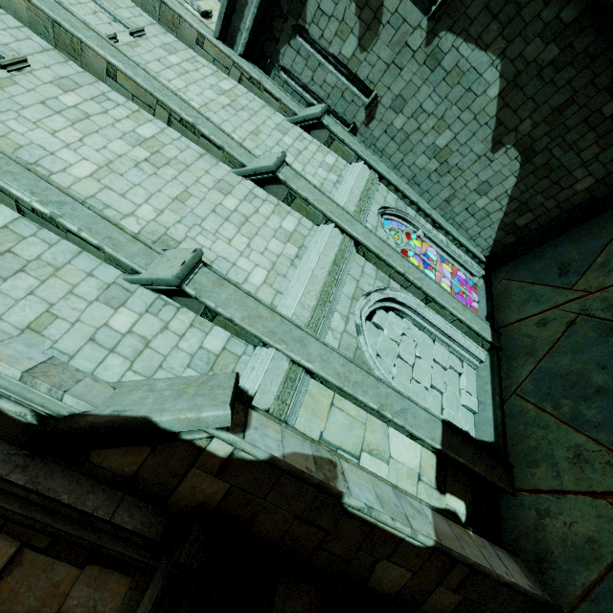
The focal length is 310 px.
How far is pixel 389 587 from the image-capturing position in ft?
13.0

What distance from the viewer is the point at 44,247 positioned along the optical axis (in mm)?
4148

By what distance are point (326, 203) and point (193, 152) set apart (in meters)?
2.91

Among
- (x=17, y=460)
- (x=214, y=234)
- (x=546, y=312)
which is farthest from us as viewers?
(x=546, y=312)

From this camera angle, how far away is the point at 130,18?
291 inches

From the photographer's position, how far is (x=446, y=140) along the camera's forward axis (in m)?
8.09

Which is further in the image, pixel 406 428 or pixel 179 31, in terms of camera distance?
pixel 179 31

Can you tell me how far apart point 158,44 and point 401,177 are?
282 inches

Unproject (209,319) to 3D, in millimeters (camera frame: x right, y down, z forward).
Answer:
(-1476, 196, 4652)

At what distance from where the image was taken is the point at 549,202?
816cm

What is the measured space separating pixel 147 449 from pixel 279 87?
919 centimetres

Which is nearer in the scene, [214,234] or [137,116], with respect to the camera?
[214,234]

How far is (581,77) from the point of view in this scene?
6414 millimetres

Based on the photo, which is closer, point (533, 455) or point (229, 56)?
point (533, 455)

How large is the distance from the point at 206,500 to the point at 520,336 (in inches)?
309

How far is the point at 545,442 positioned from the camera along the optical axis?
5.86 meters

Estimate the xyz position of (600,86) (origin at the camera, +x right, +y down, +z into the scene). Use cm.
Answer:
(614, -460, 641)

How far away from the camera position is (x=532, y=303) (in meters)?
7.92

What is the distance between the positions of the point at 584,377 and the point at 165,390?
742cm

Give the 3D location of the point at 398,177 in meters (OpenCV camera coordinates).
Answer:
(2.77, -3.86, 9.18)

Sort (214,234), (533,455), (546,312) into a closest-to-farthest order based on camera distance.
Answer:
(214,234), (533,455), (546,312)

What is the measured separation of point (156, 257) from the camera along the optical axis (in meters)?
4.51

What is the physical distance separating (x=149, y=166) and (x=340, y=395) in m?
5.32
